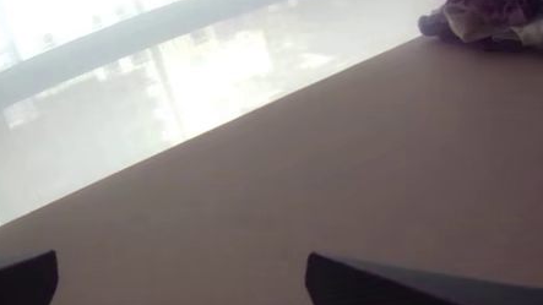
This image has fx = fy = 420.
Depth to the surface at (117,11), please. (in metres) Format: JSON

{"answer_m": 0.628}

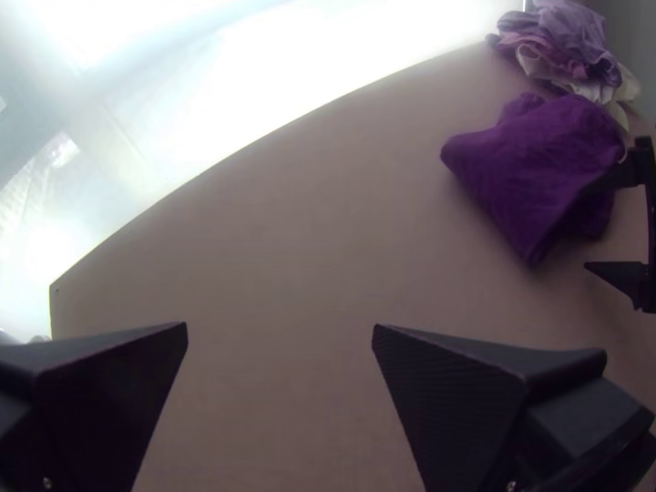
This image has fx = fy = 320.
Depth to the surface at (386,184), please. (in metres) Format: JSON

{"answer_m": 0.367}

